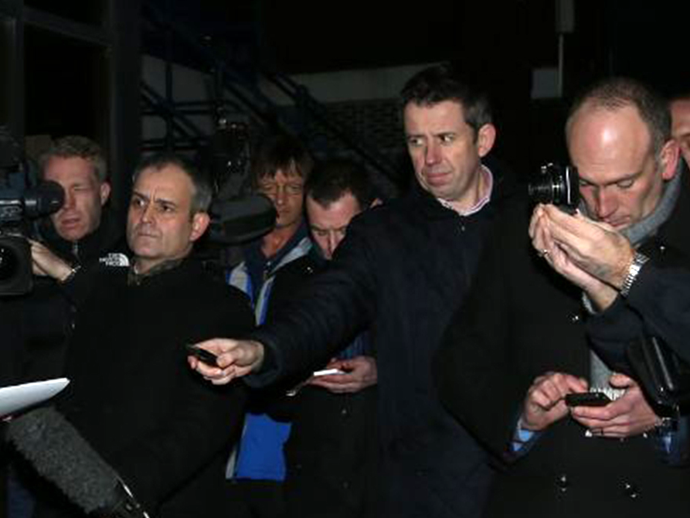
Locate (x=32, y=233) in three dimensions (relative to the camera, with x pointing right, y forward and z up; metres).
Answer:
(-1.24, 4.46, 0.10)

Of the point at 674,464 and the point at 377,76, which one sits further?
the point at 377,76

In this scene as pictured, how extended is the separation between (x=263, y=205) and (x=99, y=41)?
2.49m

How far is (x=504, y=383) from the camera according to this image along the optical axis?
338cm

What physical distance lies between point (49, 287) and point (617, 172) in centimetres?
221

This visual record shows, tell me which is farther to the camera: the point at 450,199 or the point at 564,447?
the point at 450,199

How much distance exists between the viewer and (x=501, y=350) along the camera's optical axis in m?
3.45

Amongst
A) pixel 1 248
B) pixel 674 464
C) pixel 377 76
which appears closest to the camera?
pixel 674 464

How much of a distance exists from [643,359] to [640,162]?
609 mm

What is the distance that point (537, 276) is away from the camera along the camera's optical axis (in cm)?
338

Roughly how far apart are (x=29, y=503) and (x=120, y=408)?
4.96ft

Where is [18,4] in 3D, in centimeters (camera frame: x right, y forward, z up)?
(-151, 520, 118)

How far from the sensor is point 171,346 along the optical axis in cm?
357

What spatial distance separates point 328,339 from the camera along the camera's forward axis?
355 cm

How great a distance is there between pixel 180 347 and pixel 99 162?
1.81m

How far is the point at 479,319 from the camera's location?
347cm

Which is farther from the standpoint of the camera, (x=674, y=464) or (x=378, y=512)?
(x=378, y=512)

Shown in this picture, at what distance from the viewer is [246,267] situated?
5410 mm

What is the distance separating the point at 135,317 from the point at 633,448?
1564 millimetres

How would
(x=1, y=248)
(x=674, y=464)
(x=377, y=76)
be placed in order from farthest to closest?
1. (x=377, y=76)
2. (x=1, y=248)
3. (x=674, y=464)

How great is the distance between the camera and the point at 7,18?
16.9 feet

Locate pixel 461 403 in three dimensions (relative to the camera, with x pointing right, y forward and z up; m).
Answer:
(0.34, 3.40, -0.42)

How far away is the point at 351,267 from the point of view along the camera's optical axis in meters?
3.78
